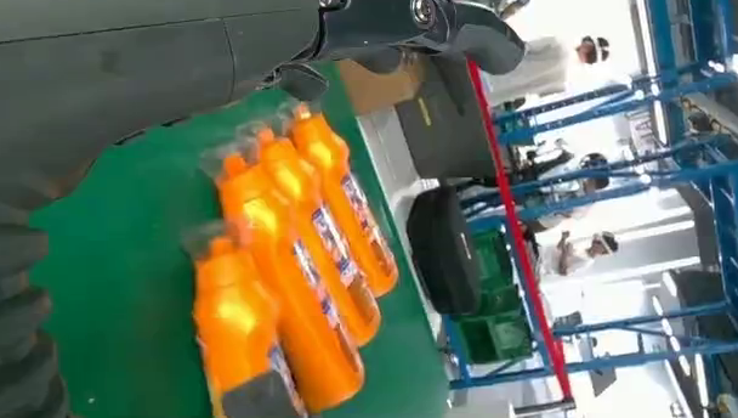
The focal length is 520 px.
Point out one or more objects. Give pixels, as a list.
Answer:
- held bottle (239, 331)

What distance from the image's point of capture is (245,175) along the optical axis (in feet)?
1.668

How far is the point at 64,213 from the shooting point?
37.3 centimetres

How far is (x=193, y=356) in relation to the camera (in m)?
0.450

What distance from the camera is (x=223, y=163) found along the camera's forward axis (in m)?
0.517

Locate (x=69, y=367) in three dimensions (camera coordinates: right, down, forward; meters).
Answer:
(-0.196, 0.104, 0.351)

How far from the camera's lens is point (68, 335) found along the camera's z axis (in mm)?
355

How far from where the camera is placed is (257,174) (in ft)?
1.697

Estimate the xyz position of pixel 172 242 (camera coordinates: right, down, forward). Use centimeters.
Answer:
(-16.9, 2.9, 46.1)

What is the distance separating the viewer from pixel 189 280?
1.535 feet

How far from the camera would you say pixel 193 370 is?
1.465ft
